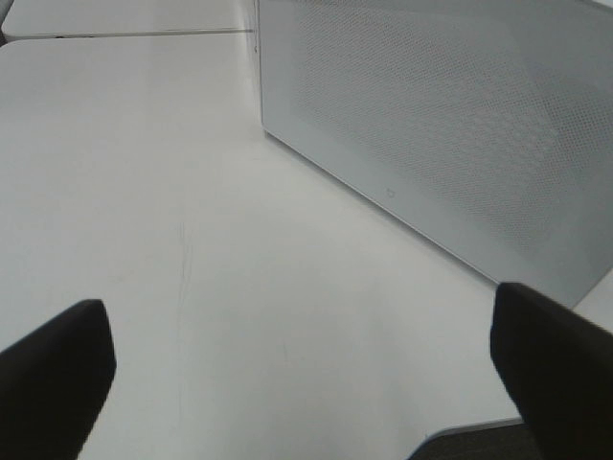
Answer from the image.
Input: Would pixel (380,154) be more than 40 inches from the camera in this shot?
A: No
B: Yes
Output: A
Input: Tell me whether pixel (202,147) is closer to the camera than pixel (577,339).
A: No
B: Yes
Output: A
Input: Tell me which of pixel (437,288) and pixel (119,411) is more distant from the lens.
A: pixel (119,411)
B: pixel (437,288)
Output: B
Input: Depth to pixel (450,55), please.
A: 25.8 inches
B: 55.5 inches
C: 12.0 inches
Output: C
